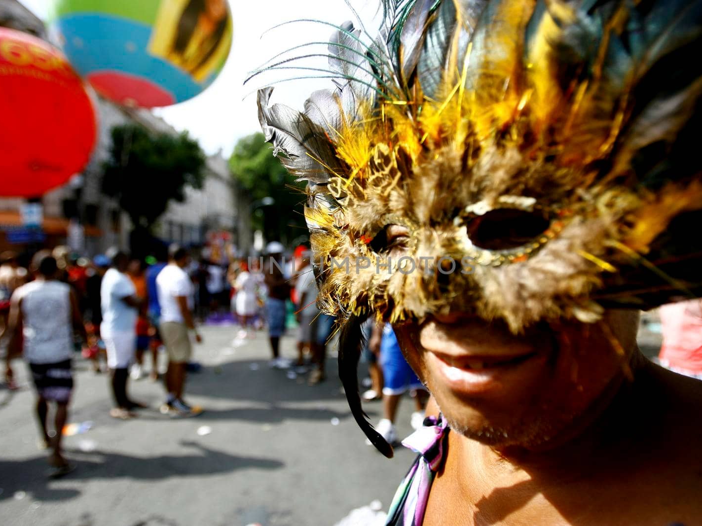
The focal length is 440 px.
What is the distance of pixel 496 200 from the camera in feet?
2.69

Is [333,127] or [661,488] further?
[333,127]

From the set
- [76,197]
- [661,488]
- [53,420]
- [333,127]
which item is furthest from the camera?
[76,197]

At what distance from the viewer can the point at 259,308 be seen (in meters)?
11.7

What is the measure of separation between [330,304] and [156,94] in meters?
3.36

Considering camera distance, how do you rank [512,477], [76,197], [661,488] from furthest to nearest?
1. [76,197]
2. [512,477]
3. [661,488]

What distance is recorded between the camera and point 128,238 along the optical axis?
26807 mm

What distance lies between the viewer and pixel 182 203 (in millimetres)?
26489

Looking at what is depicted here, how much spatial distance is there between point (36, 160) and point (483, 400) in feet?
14.7

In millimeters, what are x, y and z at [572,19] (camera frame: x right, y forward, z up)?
(379, 743, 417)

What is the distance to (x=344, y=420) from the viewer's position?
5026 millimetres

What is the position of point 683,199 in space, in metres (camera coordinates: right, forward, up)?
(0.55, 0.72, 0.10)

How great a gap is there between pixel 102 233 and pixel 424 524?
27.0 meters

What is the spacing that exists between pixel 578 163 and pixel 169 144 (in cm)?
2513

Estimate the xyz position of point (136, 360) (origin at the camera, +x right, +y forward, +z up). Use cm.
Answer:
(-335, 692, -152)

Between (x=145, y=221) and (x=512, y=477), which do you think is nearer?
(x=512, y=477)

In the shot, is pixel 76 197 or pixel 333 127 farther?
pixel 76 197

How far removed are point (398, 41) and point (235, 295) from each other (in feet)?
37.8

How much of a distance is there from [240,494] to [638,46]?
12.7ft

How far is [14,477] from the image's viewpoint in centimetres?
391

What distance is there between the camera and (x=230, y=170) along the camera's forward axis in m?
41.9

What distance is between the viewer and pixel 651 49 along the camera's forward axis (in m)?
0.70

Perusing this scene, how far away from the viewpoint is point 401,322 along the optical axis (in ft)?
3.43
